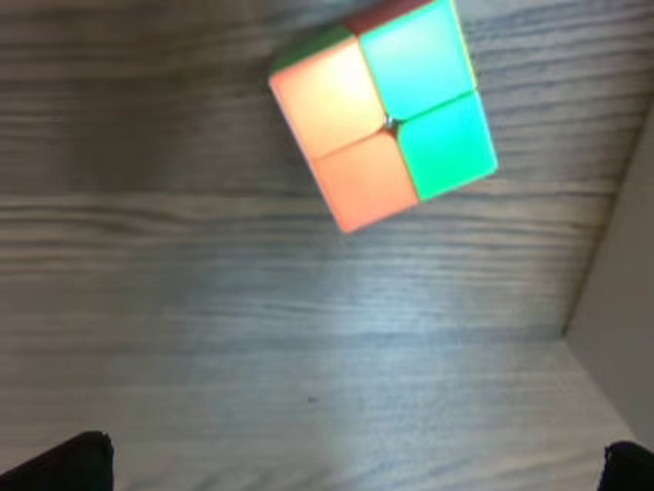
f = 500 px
Q: how far are the fingertips from the colour-block cube? In cm, please. Number only.
9.4
